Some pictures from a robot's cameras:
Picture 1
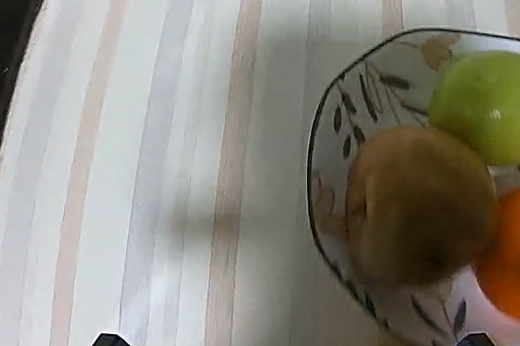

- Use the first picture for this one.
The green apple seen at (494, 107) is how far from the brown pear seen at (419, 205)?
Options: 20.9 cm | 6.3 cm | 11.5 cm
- 6.3 cm
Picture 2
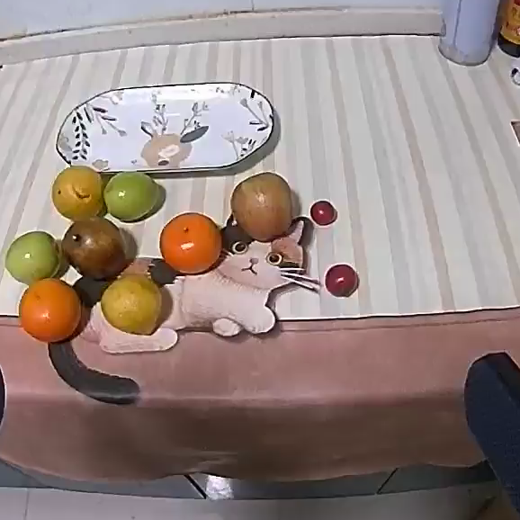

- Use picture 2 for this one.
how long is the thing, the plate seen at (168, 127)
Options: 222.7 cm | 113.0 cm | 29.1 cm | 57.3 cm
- 29.1 cm
